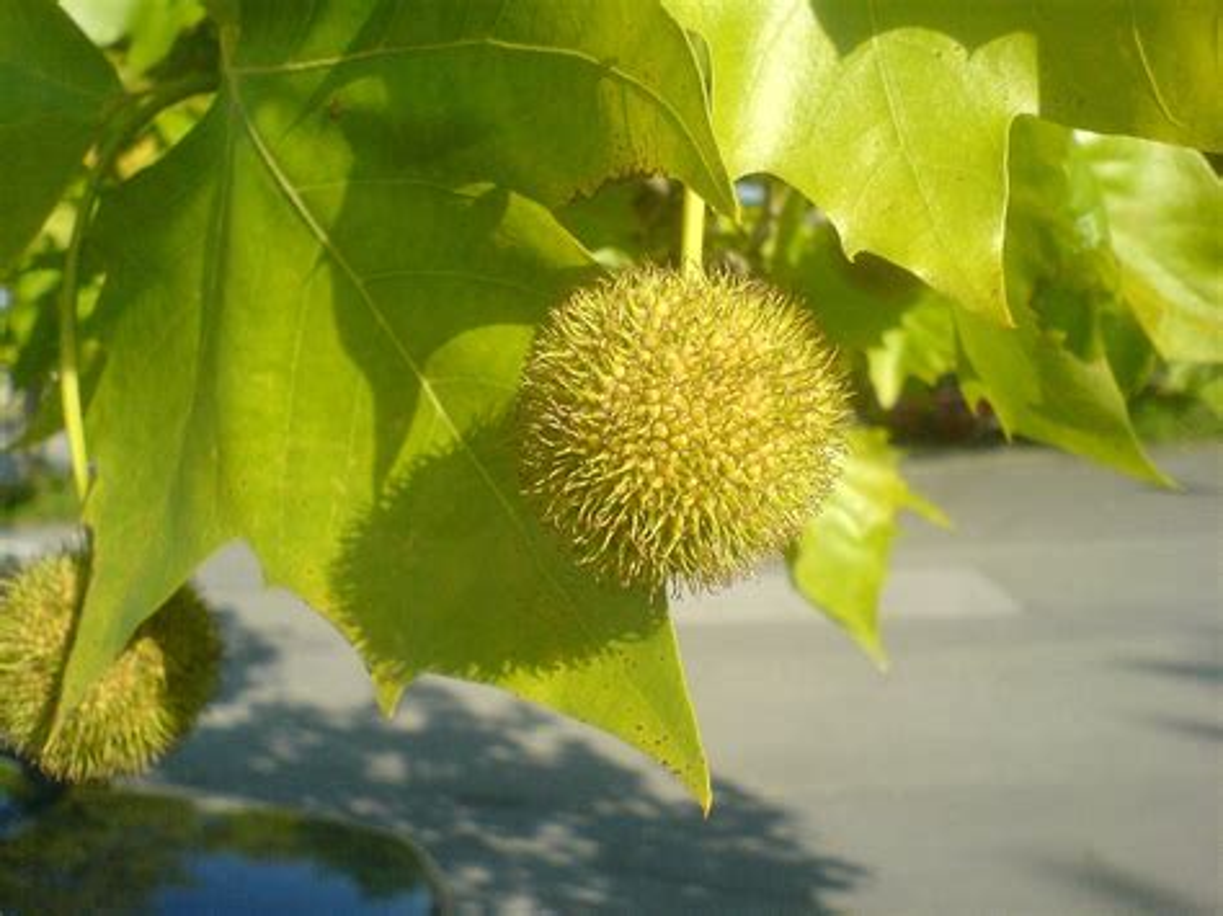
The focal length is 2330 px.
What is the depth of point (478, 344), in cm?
22.5
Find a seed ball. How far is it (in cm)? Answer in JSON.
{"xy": [679, 427], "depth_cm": 21.7}
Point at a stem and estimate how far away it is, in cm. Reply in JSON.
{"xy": [76, 246], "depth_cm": 24.9}
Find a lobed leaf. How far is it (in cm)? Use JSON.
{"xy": [857, 540], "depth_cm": 31.1}
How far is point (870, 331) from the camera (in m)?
0.28
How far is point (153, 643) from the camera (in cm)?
26.7
